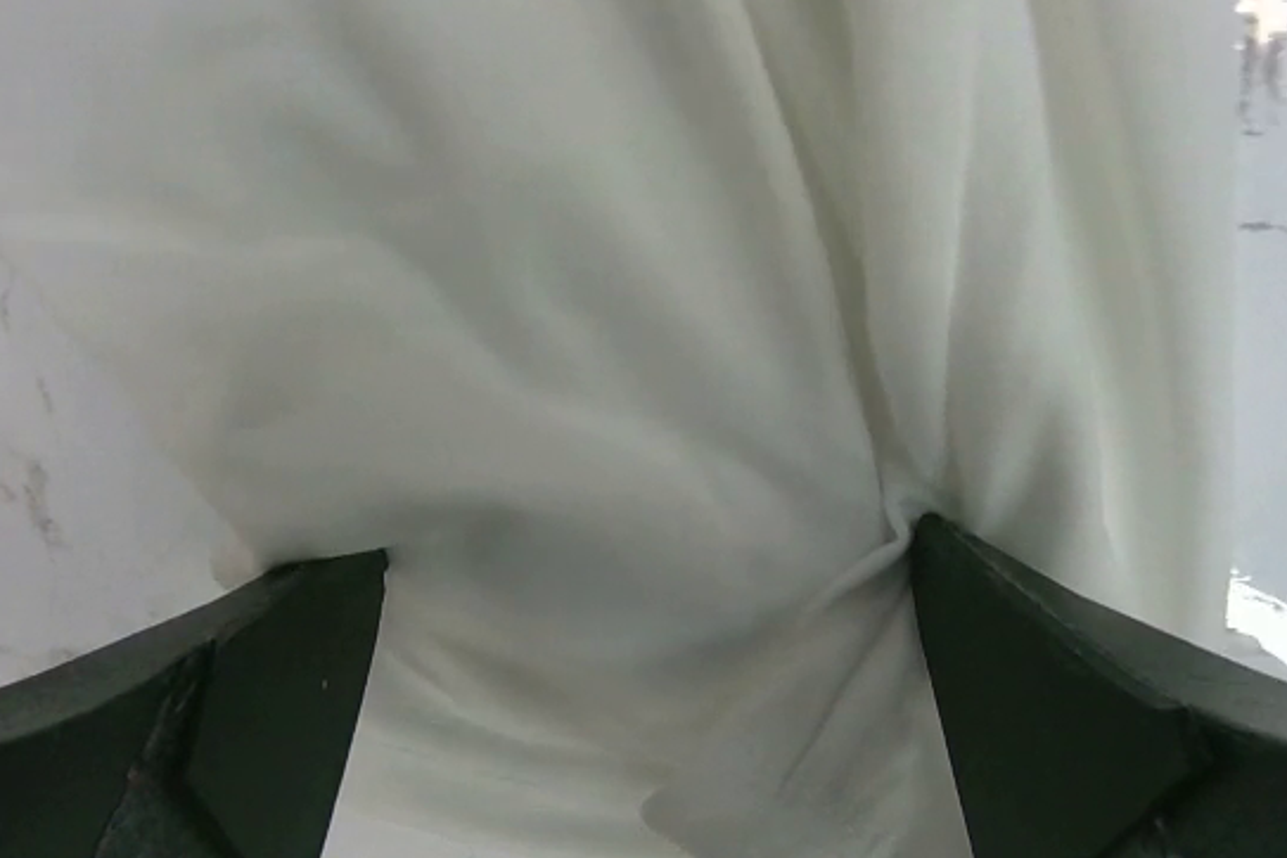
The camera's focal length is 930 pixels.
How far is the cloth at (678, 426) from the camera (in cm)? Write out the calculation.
Physical size ~ 17.0 cm
Edges: (150, 426), (1228, 426)
Size in the image = 1228 - 150 = 1078 px
Distance from the camera = focal length * physical size / size in the image = 930 * 17.0 / 1078 = 14.7 cm
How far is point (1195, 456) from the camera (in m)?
0.14
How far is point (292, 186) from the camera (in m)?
0.14
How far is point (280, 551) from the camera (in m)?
0.15
